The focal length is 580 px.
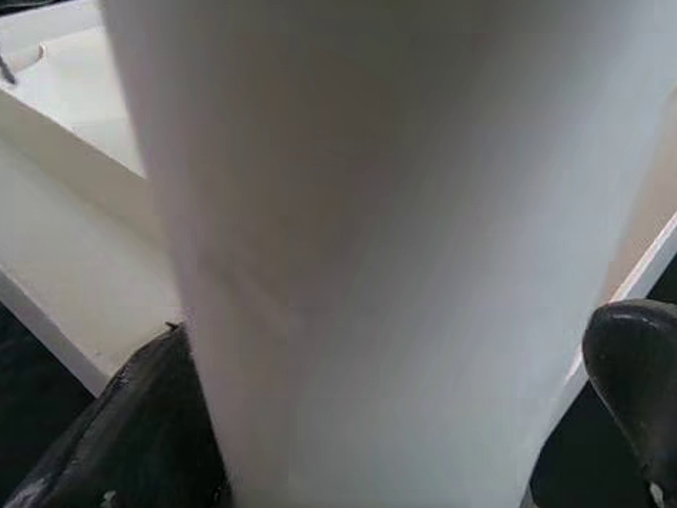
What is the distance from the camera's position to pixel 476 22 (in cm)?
4.2

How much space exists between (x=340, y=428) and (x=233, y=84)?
3.3cm

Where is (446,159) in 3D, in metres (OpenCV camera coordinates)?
(0.009, -0.008, 0.047)

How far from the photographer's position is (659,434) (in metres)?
0.072

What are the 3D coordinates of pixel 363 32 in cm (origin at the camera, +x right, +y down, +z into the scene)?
(0.2, -1.6, 4.3)

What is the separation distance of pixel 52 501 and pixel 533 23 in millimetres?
62

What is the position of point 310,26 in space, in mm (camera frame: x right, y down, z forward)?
(-2, -17, 44)

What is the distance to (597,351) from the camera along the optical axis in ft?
0.291

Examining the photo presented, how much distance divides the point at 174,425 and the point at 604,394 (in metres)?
0.067

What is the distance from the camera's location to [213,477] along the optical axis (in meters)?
0.071

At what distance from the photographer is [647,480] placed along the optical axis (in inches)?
2.92

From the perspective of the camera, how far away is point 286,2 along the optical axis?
0.148 feet

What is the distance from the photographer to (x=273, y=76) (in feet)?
0.157

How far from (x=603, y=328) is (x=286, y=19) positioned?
0.068 metres

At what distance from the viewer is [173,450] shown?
6.5 centimetres

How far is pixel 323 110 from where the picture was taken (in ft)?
0.153
